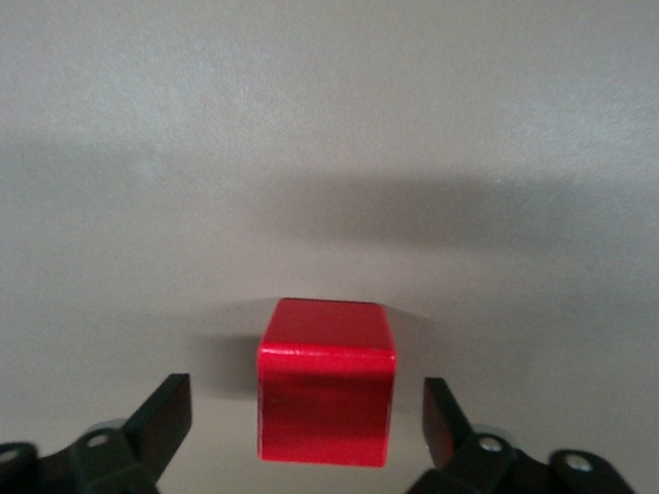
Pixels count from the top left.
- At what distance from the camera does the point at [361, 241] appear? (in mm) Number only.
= 181
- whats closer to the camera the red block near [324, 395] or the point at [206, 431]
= red block near [324, 395]
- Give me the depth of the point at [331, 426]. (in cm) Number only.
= 14.7
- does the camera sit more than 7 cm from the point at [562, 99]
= Yes.
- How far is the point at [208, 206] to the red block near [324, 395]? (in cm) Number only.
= 9.7
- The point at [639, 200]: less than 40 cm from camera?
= Yes.
